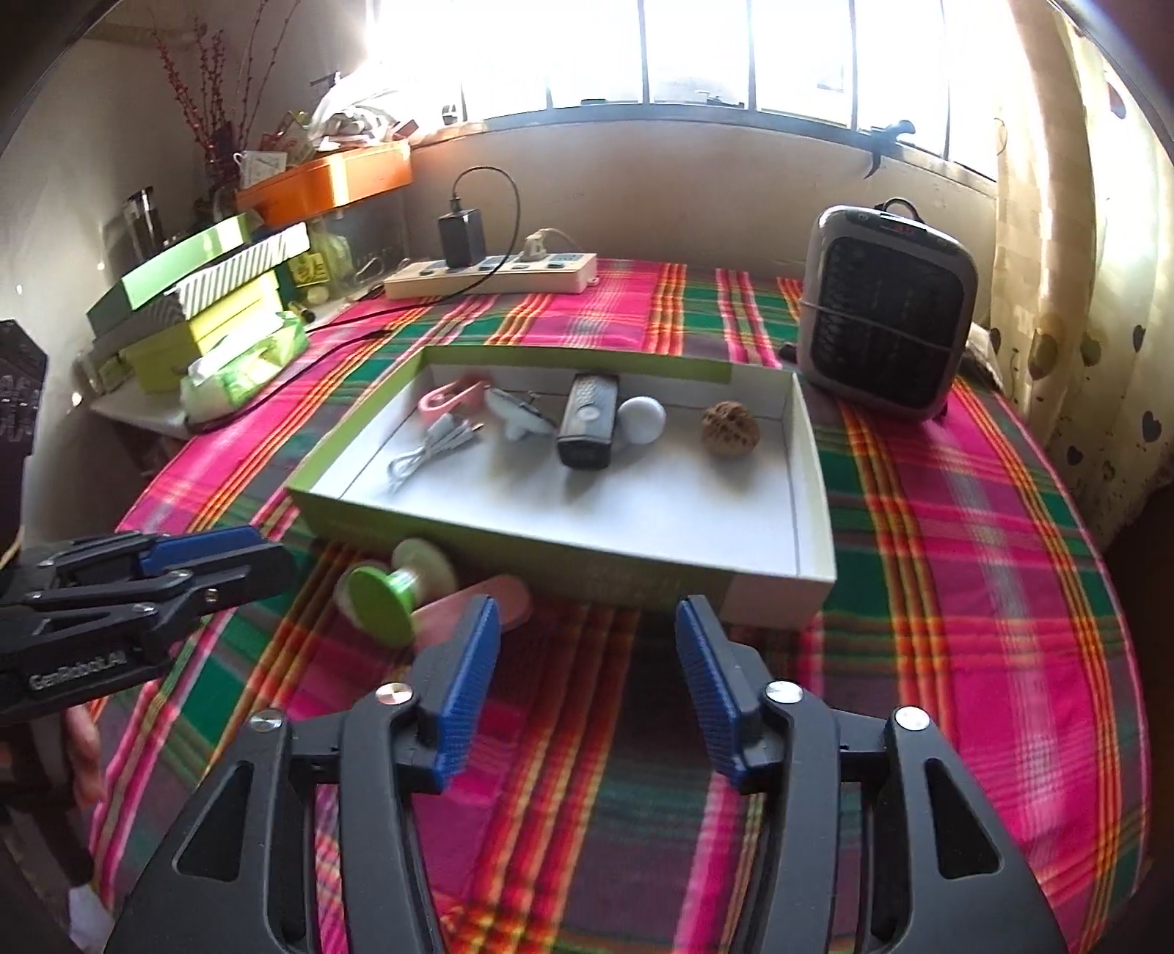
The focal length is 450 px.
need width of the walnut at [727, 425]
3.0 centimeters

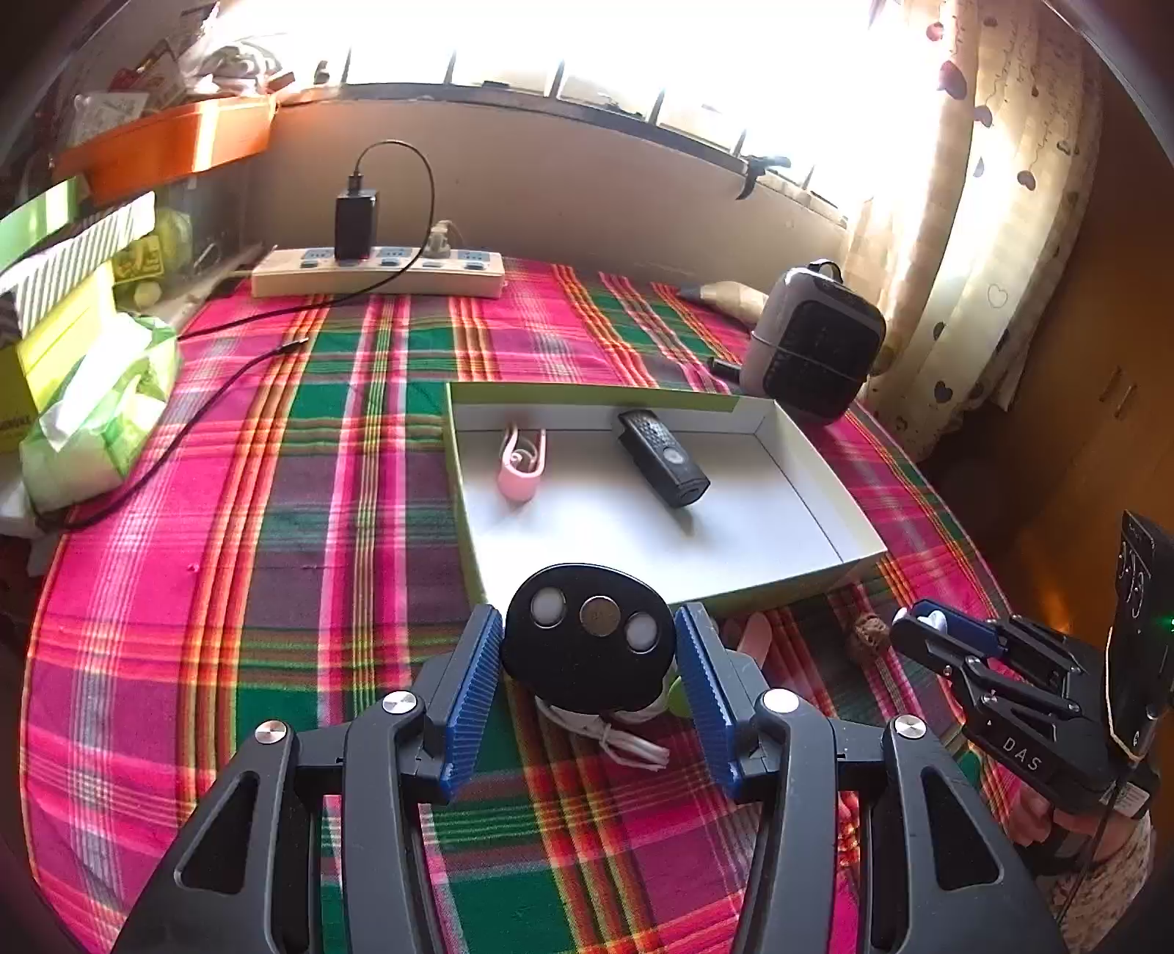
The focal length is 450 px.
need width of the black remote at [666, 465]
2.8 centimeters

